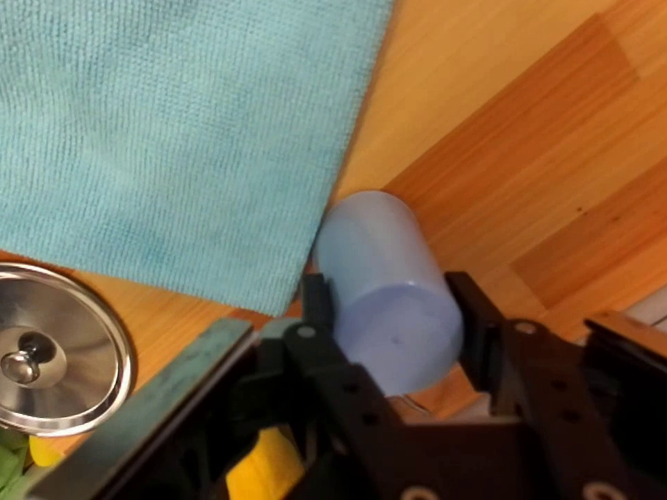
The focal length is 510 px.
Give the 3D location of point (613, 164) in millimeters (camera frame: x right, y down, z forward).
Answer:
(103, -32, 195)

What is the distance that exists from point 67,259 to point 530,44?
0.617 ft

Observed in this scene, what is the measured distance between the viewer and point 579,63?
0.181 meters

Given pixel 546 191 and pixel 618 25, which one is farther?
pixel 546 191

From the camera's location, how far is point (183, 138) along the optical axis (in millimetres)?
182

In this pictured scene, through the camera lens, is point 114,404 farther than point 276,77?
Yes

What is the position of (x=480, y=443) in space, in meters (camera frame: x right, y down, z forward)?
(0.026, 0.034, 0.092)

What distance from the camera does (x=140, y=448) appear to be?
0.084 m

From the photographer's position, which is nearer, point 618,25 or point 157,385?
point 157,385

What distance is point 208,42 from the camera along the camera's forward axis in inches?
6.70

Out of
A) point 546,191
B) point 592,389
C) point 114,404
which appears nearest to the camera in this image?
point 592,389

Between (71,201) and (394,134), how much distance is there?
0.415 ft

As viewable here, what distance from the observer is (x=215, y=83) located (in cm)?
17.6

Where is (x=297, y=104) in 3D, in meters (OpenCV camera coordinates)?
(-0.013, -0.051, 0.179)

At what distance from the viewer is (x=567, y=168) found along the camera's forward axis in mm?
196

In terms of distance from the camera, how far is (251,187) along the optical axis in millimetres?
190

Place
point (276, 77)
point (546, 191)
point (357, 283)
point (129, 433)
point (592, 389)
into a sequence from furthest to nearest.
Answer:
point (546, 191), point (276, 77), point (357, 283), point (592, 389), point (129, 433)

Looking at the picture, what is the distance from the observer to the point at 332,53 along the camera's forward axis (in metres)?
0.172

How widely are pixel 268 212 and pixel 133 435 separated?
0.118 meters

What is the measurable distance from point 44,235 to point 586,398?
18.9 cm

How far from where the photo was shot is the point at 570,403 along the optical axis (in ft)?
0.309

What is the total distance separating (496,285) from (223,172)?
120 mm

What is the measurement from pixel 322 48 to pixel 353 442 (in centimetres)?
13.4
